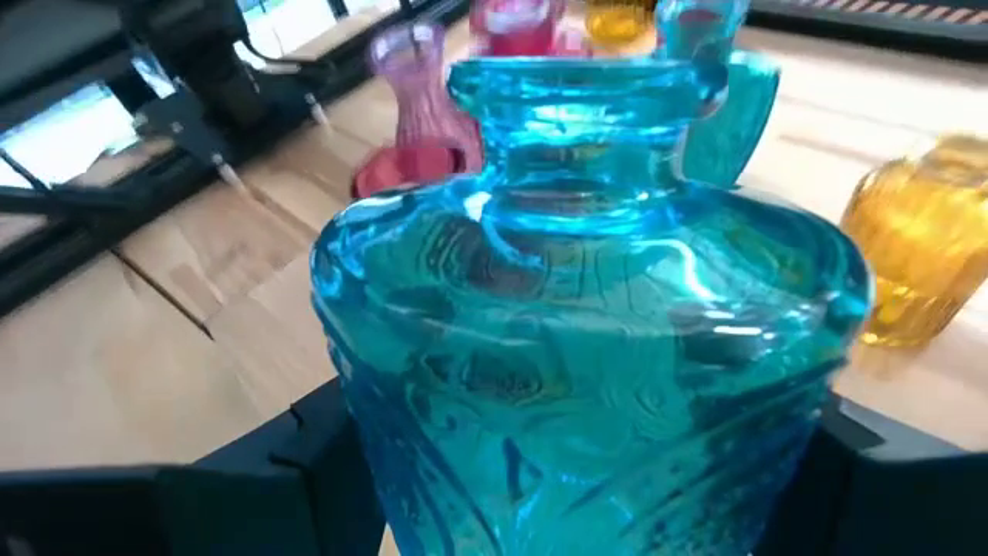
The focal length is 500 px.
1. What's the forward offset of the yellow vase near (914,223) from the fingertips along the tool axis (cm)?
10.3
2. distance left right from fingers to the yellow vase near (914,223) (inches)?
6.2 right
